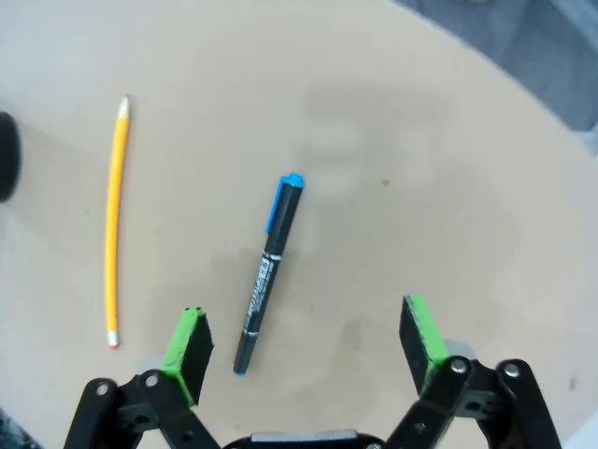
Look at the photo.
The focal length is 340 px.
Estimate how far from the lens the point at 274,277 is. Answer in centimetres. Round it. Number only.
19
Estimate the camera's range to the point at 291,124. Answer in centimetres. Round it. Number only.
18
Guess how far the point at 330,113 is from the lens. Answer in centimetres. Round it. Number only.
17
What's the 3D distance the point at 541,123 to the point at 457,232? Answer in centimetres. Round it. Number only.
9
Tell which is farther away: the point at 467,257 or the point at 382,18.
point at 467,257
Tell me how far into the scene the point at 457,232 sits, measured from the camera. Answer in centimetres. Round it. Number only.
18
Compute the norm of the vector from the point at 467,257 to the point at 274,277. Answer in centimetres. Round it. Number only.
11
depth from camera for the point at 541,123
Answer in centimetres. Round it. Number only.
16
